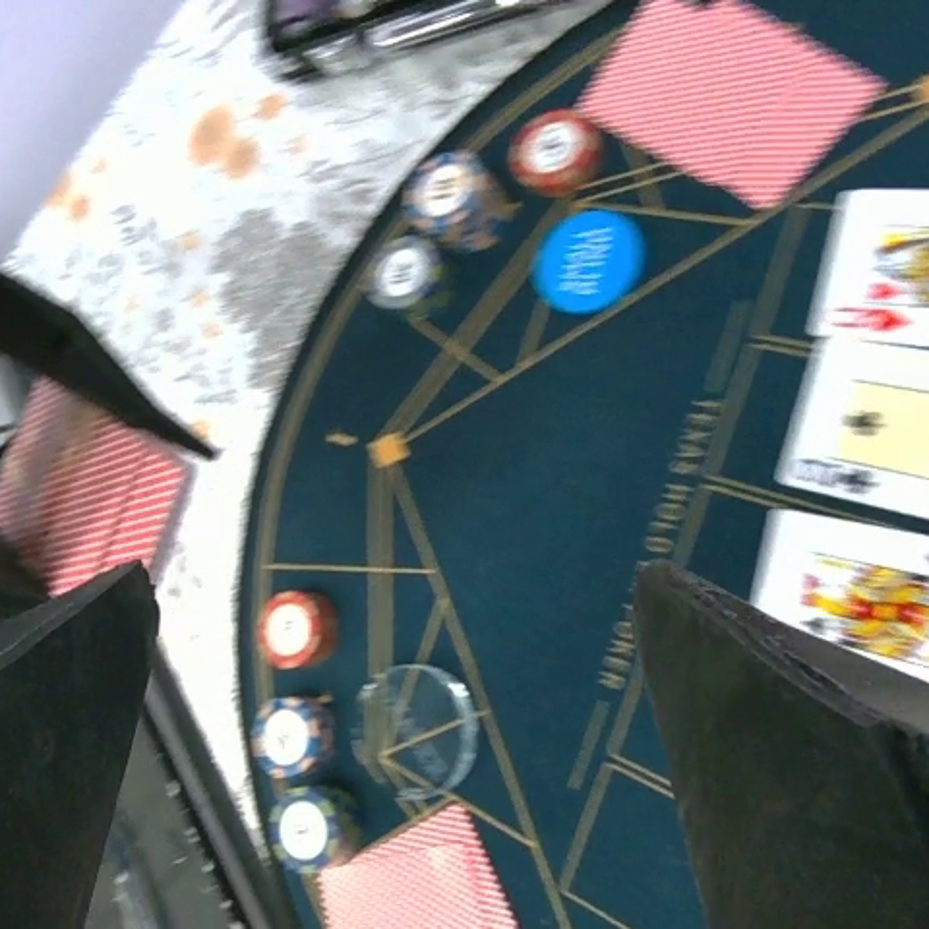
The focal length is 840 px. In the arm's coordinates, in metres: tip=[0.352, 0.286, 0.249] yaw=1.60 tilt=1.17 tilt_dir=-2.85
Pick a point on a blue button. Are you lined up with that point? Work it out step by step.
Blue button: pixel (591, 256)
Where the gripper would land if it went straight down: (706, 622)
Error right in the picture ≈ -0.037 m
Error up in the picture ≈ 0.171 m
Picture right, in the arm's axes = (cos(yaw), sin(yaw)) = (cos(1.60), sin(1.60)) = (-0.029, 1.000)
Picture up, in the arm's axes = (-sin(yaw), cos(yaw)) = (-1.000, -0.029)
Move = error right * picture right + error up * picture up = -0.037 * (-0.029, 1.000) + 0.171 * (-1.000, -0.029) = (-0.170, -0.042) m
Target = tip + move = (0.352, 0.286) + (-0.170, -0.042) = (0.182, 0.244) m
Distance to move = sqrt((-0.170)^2 + (-0.042)^2) = 0.175 m
Lined up (within 0.02 m)? 0.175 >= 0.02, so no
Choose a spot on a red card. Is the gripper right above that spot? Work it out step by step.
Red card: pixel (420, 881)
Where the gripper would land if it went straight down: (706, 622)
Error right in the picture ≈ -0.139 m
Error up in the picture ≈ -0.117 m
Picture right, in the arm's axes = (cos(yaw), sin(yaw)) = (cos(1.60), sin(1.60)) = (-0.029, 1.000)
Picture up, in the arm's axes = (-sin(yaw), cos(yaw)) = (-1.000, -0.029)
Move = error right * picture right + error up * picture up = -0.139 * (-0.029, 1.000) + (-0.117) * (-1.000, -0.029) = (0.121, -0.136) m
Target = tip + move = (0.352, 0.286) + (0.121, -0.136) = (0.473, 0.150) m
Distance to move = sqrt(0.121^2 + (-0.136)^2) = 0.182 m
Lined up (within 0.02 m)? 0.182 >= 0.02, so no
